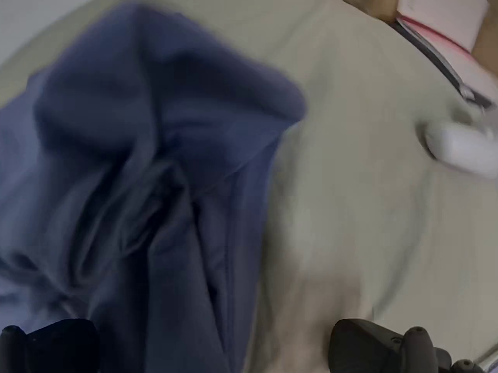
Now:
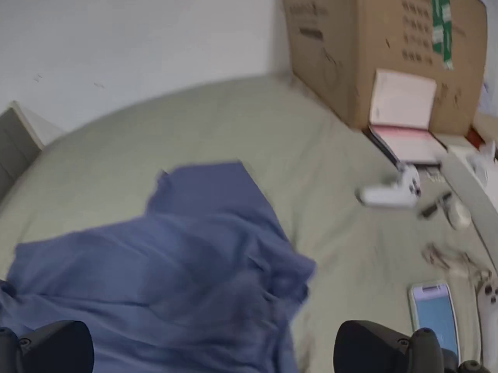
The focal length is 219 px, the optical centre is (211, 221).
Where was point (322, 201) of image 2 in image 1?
[350, 142]
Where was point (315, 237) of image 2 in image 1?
[334, 269]
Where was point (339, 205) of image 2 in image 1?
[393, 159]
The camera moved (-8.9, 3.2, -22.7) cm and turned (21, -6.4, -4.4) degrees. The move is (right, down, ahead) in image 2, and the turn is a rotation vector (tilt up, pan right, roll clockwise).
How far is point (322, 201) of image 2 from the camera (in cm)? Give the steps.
Same point in image 1: (350, 142)
Lens distortion: too large to triangulate
Depth by eye ≈ 32.7 cm
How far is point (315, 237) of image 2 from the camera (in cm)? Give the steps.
Same point in image 1: (334, 269)
Lens distortion: too large to triangulate
Depth by eye ≈ 29.3 cm
